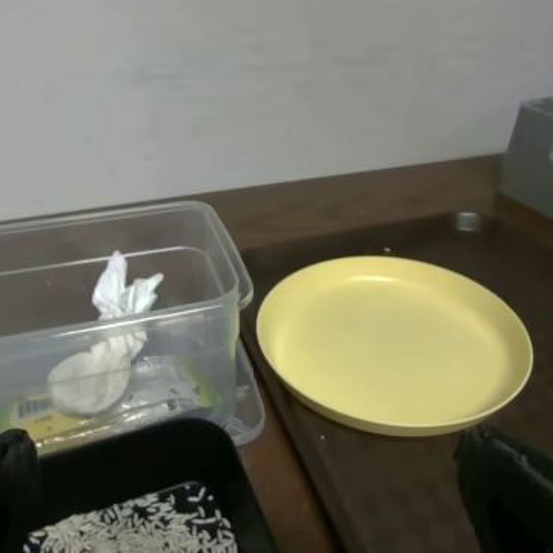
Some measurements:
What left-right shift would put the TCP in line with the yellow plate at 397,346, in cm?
Around 10.9 cm right.
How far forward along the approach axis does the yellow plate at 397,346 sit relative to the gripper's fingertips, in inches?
That'd be 9.0 in.
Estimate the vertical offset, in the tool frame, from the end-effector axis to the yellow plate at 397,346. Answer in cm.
Move 13.0 cm down.
